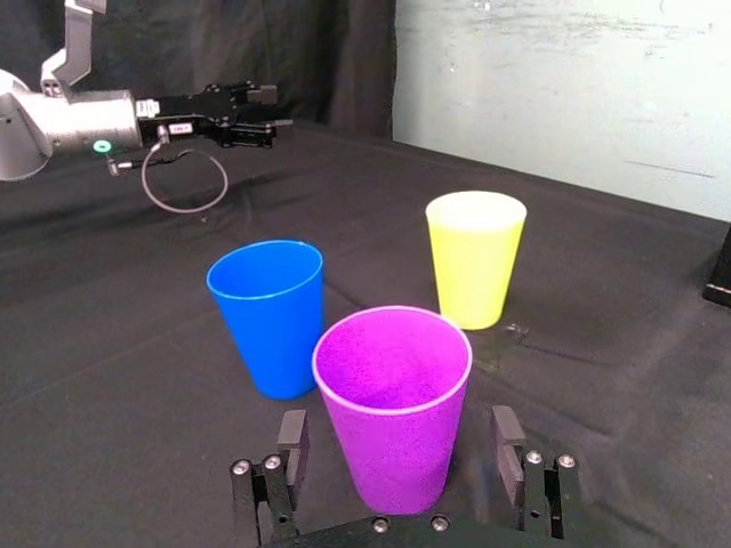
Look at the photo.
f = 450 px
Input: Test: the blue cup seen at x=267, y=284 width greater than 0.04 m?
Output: yes
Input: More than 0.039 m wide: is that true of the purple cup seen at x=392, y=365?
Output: yes
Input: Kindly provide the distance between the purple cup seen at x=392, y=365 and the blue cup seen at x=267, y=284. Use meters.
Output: 0.107 m
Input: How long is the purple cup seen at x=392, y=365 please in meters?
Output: 0.091 m
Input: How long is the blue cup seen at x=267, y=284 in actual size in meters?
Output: 0.093 m
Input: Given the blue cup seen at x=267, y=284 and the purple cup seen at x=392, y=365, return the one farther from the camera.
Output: the blue cup
